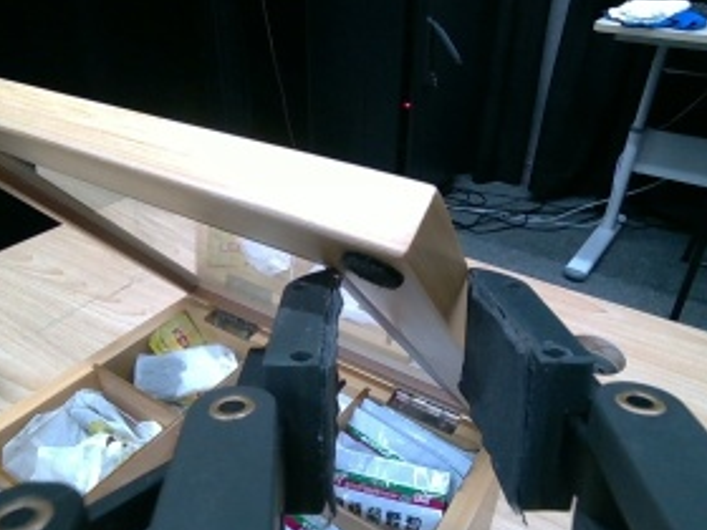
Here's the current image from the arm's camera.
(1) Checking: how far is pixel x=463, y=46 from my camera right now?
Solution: 2117 mm
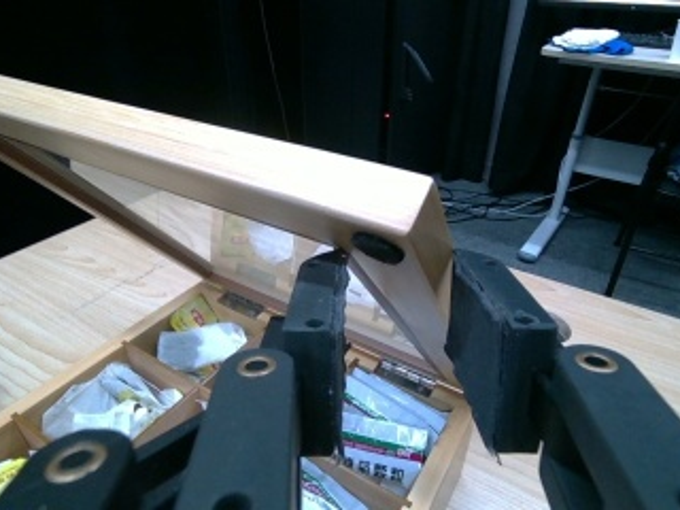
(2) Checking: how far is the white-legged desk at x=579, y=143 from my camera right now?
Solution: 1739 mm
